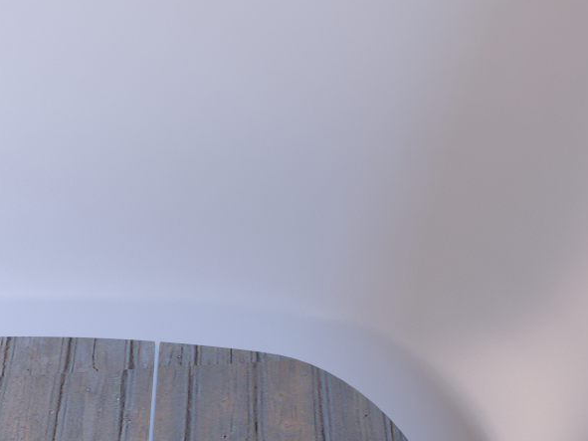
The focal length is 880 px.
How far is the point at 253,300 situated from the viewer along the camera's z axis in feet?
4.07

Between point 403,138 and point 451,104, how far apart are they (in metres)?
0.08

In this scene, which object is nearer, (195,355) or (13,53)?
(13,53)

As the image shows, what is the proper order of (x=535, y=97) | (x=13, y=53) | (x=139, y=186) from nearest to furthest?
(x=535, y=97), (x=13, y=53), (x=139, y=186)

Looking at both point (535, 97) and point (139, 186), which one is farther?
point (139, 186)

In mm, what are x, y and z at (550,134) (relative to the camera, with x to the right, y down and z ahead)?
(281, -94, 968)

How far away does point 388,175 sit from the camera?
3.62 ft

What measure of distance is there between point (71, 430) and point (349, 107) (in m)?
0.56

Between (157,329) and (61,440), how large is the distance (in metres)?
0.20

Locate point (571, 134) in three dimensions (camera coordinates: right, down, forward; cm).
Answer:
(30, -9, 95)

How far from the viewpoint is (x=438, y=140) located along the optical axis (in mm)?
1050

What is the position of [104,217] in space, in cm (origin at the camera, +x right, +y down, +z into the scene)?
(-26, 0, 121)

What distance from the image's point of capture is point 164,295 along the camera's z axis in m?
1.26

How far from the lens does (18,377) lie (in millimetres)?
1228

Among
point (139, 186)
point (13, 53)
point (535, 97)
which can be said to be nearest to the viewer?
point (535, 97)

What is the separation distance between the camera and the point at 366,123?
1.07m

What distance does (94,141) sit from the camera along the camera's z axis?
1.15 metres

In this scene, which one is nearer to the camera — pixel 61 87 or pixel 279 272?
pixel 61 87

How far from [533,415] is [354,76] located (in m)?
0.45

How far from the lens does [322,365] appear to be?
47.7 inches

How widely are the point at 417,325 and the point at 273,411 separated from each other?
223mm

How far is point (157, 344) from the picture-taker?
49.2 inches

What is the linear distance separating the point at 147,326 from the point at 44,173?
10.2 inches
